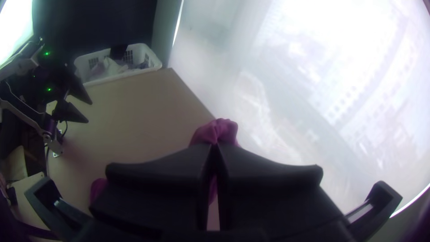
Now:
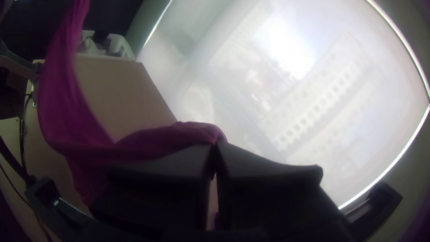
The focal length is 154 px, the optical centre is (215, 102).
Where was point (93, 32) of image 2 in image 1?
[109, 49]
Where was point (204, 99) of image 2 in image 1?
[257, 96]
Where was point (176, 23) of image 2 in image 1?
[199, 12]
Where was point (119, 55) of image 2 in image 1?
[145, 65]
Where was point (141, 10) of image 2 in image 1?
[158, 9]
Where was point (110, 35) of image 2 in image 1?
[129, 46]
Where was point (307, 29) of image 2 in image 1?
out of view
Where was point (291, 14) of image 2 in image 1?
out of view
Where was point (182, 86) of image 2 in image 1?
[227, 84]
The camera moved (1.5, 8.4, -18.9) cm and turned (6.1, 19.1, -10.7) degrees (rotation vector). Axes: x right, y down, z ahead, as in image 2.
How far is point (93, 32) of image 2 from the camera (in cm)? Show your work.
Same point in image 1: (109, 49)
Lens distortion: too large to triangulate
Depth ~ 80.9 cm
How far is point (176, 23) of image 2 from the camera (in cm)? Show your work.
Same point in image 1: (199, 12)
Lens distortion: too large to triangulate
Depth ~ 103.0 cm
